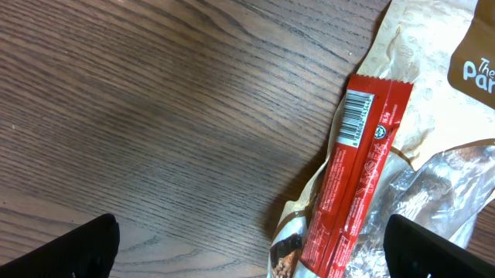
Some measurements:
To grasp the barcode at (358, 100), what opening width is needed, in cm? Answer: 1.3 centimetres
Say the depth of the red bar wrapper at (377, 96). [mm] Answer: 144 millimetres
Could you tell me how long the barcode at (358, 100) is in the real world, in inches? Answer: 1.3 inches
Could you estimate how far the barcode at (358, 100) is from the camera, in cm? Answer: 14.8 centimetres
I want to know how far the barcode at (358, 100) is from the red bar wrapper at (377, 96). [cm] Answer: 1.0 centimetres
